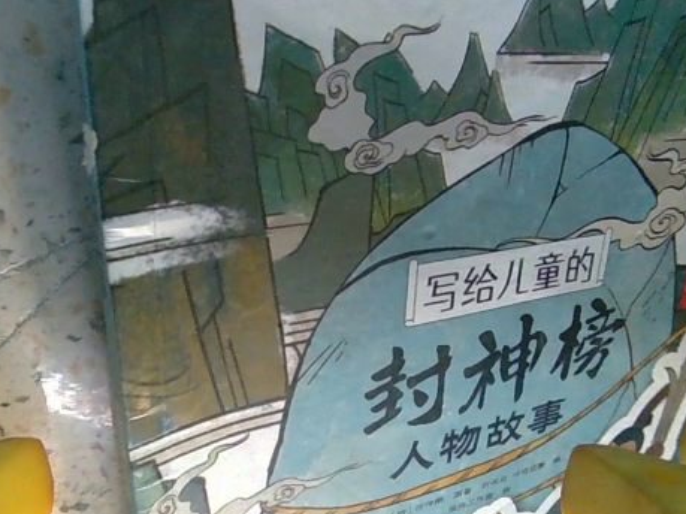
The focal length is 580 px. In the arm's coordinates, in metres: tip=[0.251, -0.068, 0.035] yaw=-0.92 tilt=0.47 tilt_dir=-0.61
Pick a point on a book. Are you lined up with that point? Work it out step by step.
Book: pixel (435, 172)
Where the gripper would land: (260, 410)
Error right in the picture ≈ 0.036 m
Error up in the picture ≈ 0.043 m
Picture right, in the arm's axes = (cos(yaw), sin(yaw)) = (cos(-0.92), sin(-0.92)) = (0.606, -0.796)
Picture up, in the arm's axes = (-sin(yaw), cos(yaw)) = (0.796, 0.606)
Move = error right * picture right + error up * picture up = 0.036 * (0.606, -0.796) + 0.043 * (0.796, 0.606) = (0.056, -0.003) m
Target = tip + move = (0.251, -0.068) + (0.056, -0.003) = (0.307, -0.071) m
Distance to move = sqrt(0.056^2 + (-0.003)^2) = 0.056 m
Lined up (within 0.02 m)? 0.056 >= 0.02, so no
